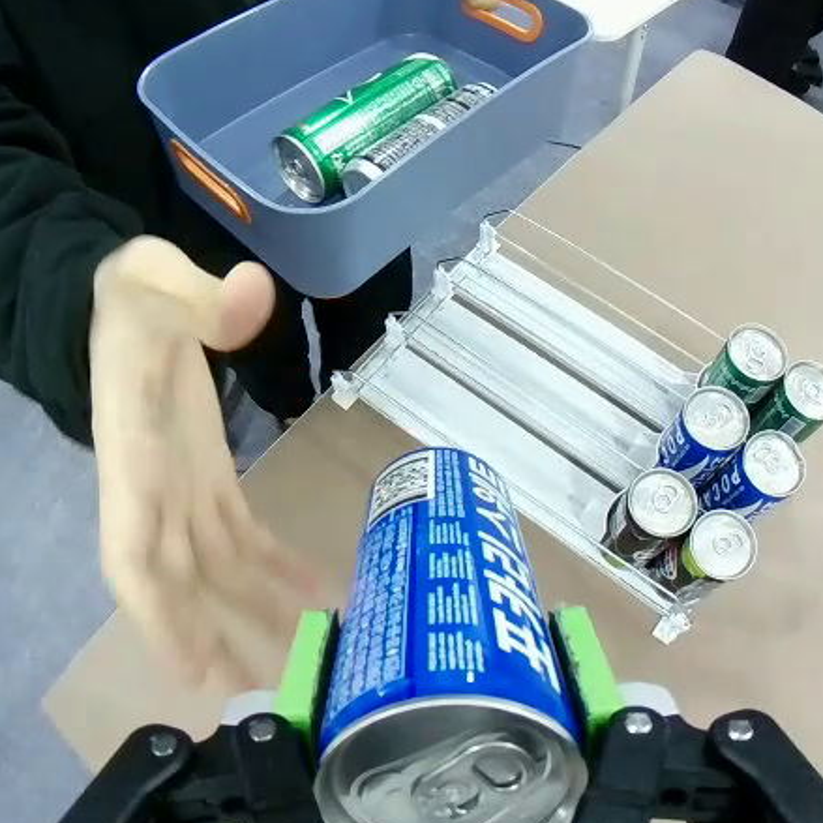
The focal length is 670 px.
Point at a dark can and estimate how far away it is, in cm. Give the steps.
Location: (657, 510)
Edges: (624, 491), (672, 538)
Span in pixels = √((672 - 624)² + (538 - 491)²) = 67 px
True span ≈ 4.9 cm
Distance = focal length · true span / span in pixels = 670 · 4.9 / 67 = 49.0 cm
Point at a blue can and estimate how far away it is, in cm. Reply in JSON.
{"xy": [452, 760], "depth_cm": 10.2}
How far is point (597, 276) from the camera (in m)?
0.686
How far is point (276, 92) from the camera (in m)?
0.463
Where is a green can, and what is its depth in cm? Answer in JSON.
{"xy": [315, 147], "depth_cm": 38.9}
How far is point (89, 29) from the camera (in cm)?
37.2
